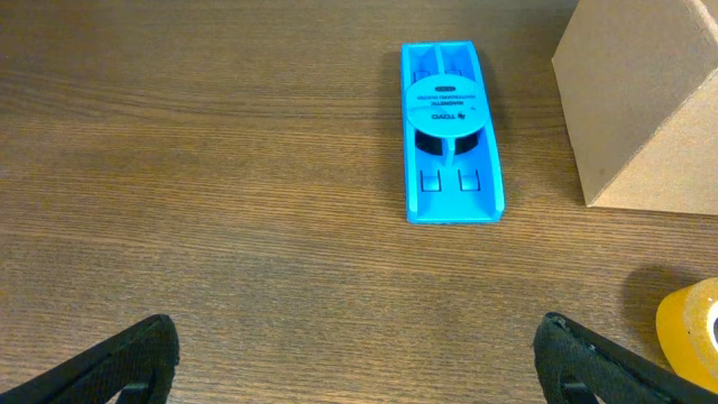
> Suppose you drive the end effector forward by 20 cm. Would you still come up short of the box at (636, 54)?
No
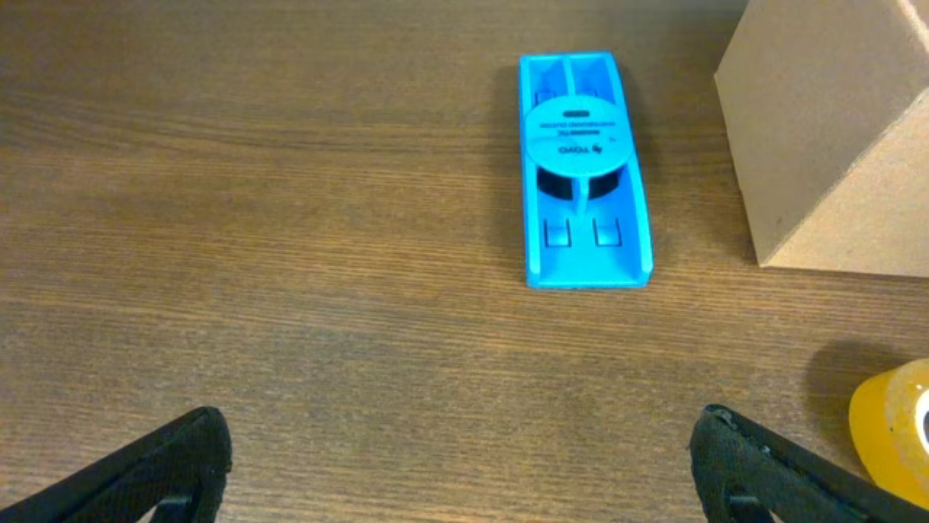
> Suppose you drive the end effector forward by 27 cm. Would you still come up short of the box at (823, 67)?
No
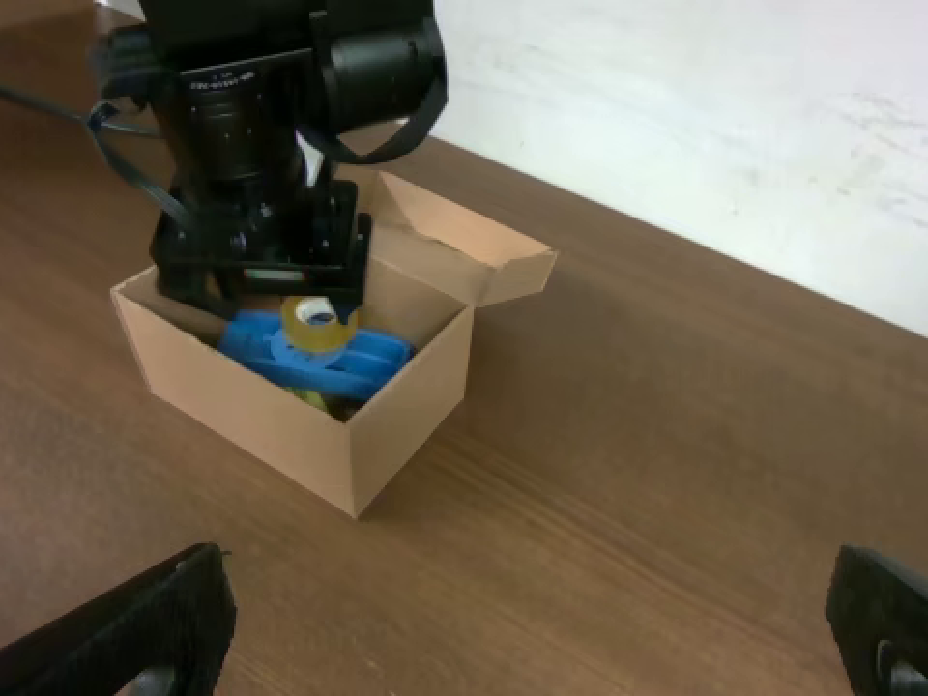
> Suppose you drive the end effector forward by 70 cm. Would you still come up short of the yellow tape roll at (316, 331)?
No
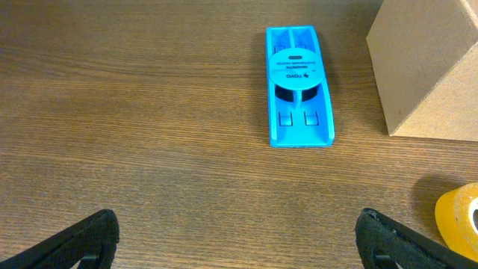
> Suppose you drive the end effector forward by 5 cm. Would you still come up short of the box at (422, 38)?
Yes
